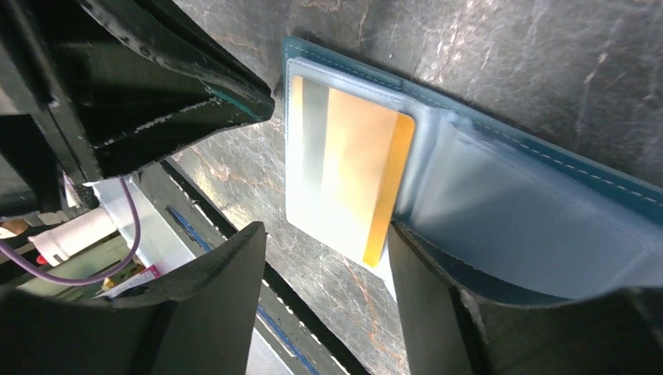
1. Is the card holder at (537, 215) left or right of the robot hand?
Confirmed: right.
